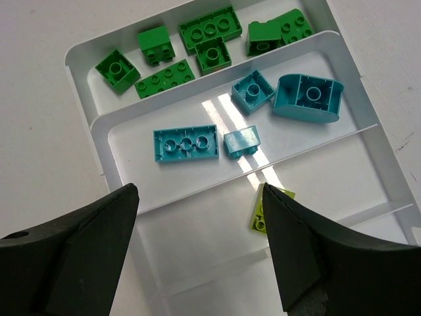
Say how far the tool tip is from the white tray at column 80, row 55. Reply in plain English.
About 216 millimeters straight-line.
